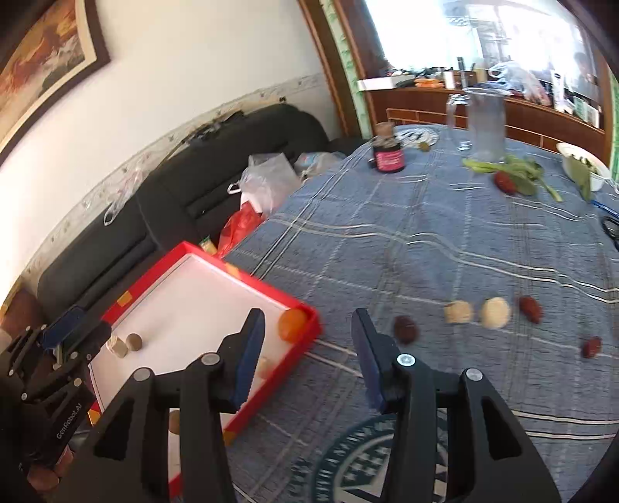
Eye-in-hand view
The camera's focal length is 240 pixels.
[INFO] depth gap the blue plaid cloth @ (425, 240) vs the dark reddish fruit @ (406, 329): 7.5 cm
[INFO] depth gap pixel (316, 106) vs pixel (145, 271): 55.3 cm
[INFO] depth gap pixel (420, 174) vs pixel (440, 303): 17.3 cm
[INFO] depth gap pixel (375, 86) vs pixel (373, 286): 66.9 cm
